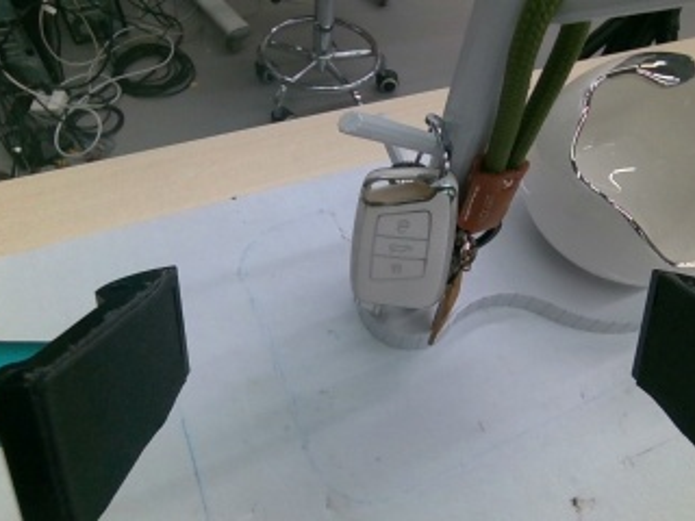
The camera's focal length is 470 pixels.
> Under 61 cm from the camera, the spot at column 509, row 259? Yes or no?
yes
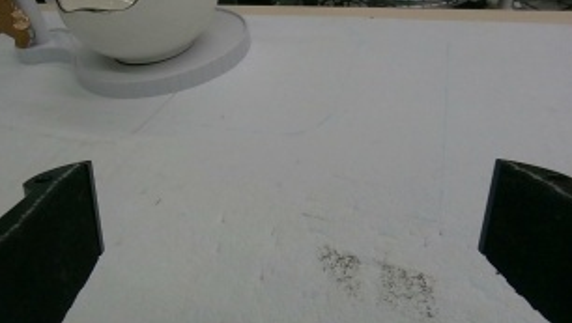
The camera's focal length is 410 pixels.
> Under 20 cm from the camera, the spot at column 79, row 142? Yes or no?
no
